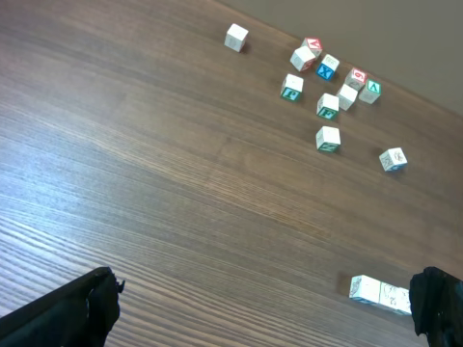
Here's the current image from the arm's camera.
Measured from the fingertips, the green-faced cube at (328,135) is 44.8 cm away.
